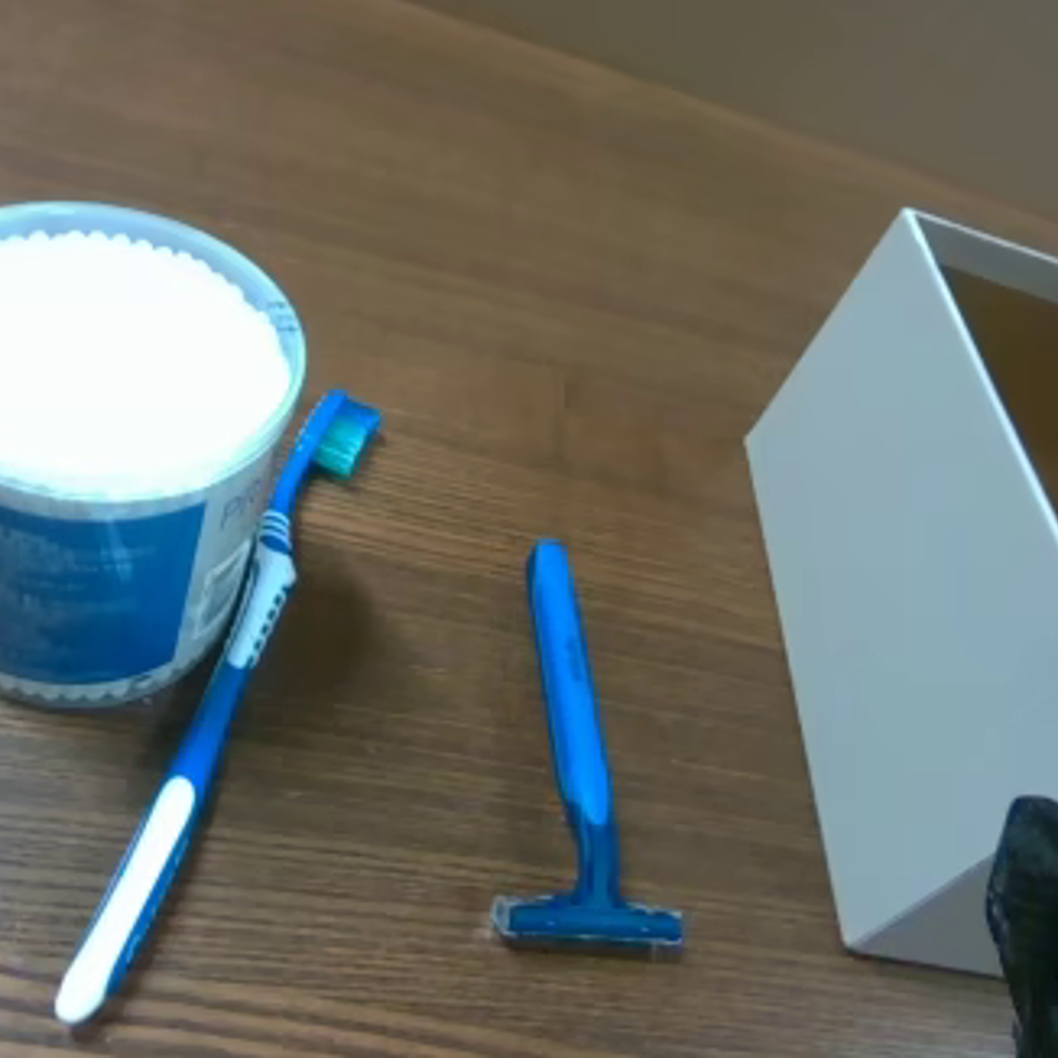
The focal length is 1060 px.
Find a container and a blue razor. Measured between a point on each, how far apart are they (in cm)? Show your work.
Container: at (76, 585), depth ≈ 20.1 cm
Blue razor: at (579, 916), depth ≈ 23.2 cm
Gap across the image ≈ 12.5 cm
Depth gap = 23.2 - 20.1 = 3.1 cm
Total distance = √(gap across the image² + depth gap²) = √(12.5² + 3.1²) = 12.9 cm
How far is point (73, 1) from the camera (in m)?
0.445
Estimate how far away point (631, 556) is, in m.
0.327
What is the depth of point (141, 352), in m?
0.207
